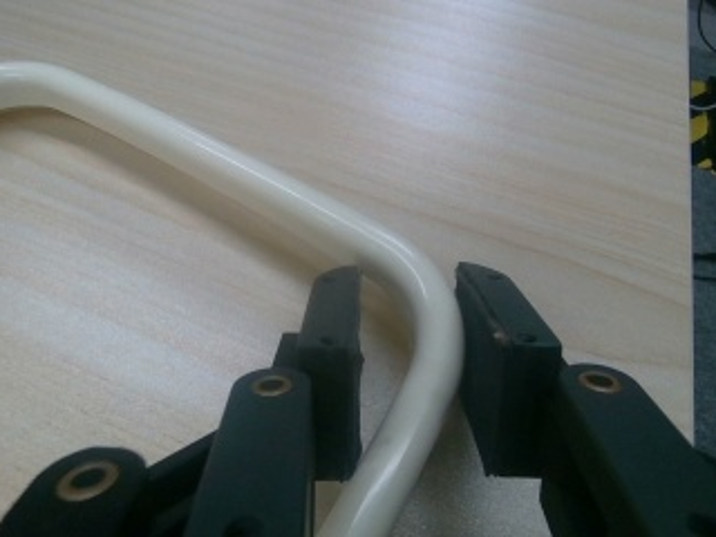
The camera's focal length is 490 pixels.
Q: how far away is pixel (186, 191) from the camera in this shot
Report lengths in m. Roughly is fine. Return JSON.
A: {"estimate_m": 0.13}
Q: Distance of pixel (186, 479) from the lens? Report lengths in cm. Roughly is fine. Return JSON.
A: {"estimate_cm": 6}
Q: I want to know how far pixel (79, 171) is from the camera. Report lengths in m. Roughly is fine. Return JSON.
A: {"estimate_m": 0.14}
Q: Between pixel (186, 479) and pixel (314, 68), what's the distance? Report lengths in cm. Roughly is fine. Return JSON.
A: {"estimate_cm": 15}
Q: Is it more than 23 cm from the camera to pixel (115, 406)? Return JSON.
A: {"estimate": false}
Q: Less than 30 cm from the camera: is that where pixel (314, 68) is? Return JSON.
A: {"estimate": true}
